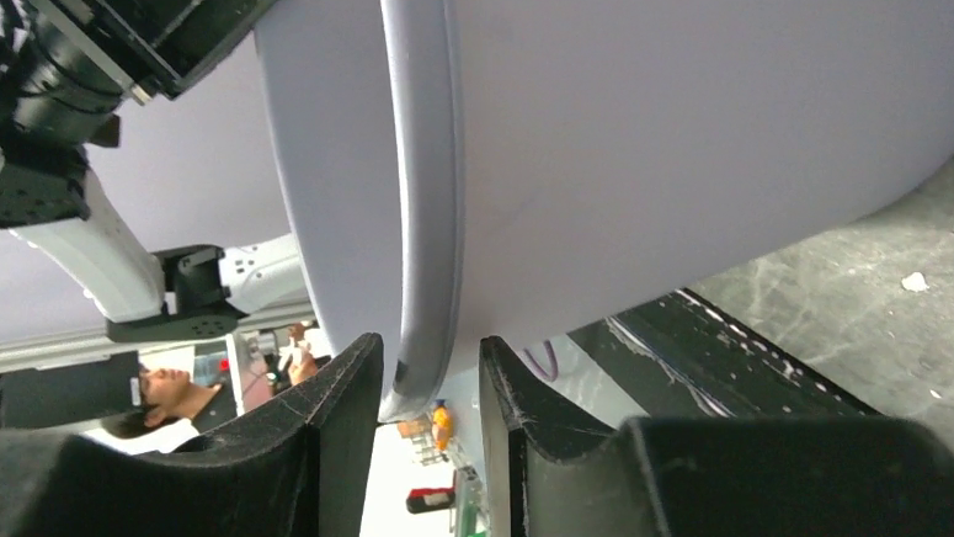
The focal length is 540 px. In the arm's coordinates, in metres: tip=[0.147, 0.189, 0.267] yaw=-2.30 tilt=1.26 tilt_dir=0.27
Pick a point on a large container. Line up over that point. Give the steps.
Large container: pixel (637, 128)
Spot straight below the gripper: (522, 326)
Gap right in the image: about 0.021 m
Gap up in the image: about 0.058 m
Image right, in the arm's axes = (cos(yaw), sin(yaw)) = (cos(-2.30), sin(-2.30)) = (-0.666, -0.746)
Image up, in the arm's axes = (-sin(yaw), cos(yaw)) = (0.746, -0.666)
Move = gap right * image right + gap up * image up = 0.021 * (-0.666, -0.746) + 0.058 * (0.746, -0.666) = (0.029, -0.054) m
Goal = tip + move = (0.147, 0.189) + (0.029, -0.054) = (0.176, 0.135) m
Length of the move = sqrt(0.029^2 + (-0.054)^2) = 0.061 m
Lined up already (within 0.02 m)? 0.061 >= 0.02, so no
